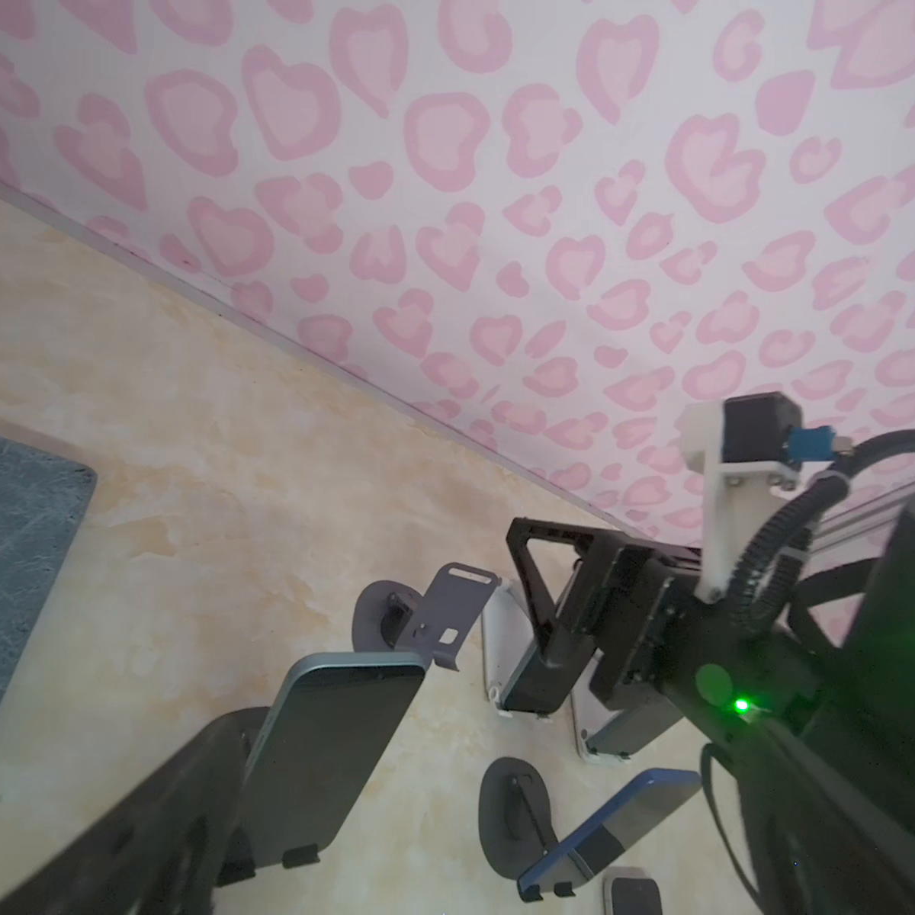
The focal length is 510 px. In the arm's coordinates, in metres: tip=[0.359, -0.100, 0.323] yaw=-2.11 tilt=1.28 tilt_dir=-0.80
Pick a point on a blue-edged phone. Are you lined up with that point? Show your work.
Blue-edged phone: at (657, 789)
Spot straight below the gripper: (118, 870)
Gap right in the picture ≈ 0.273 m
Gap up in the picture ≈ 0.044 m
Picture right, in the arm's axes = (cos(yaw), sin(yaw)) = (cos(-2.11), sin(-2.11)) = (-0.513, -0.858)
Picture up, in the arm's axes = (-sin(yaw), cos(yaw)) = (0.858, -0.513)
Move = gap right · picture right + gap up · picture up = 0.273 · (-0.513, -0.858) + 0.044 · (0.858, -0.513) = (-0.102, -0.257) m
Target = tip + move = (0.359, -0.100) + (-0.102, -0.257) = (0.257, -0.357) m
Distance to move = √((-0.102)² + (-0.257)²) = 0.277 m
Lined up (within 0.02 m)? 0.277 ≥ 0.02, so no
